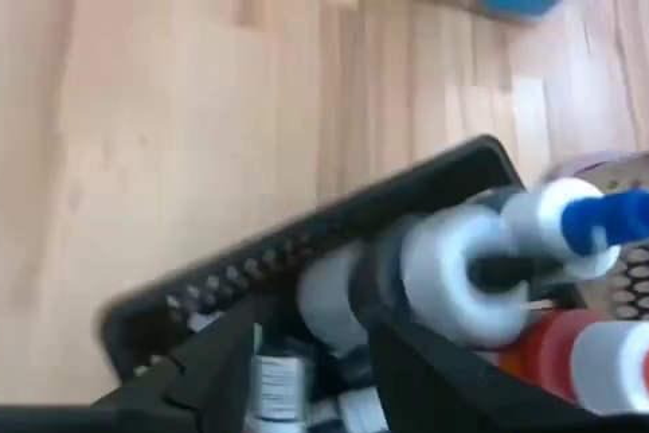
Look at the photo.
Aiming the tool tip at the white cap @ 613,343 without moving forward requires 2.9 inches to the right and 0.3 inches down.
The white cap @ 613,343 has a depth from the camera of 4.3 inches.
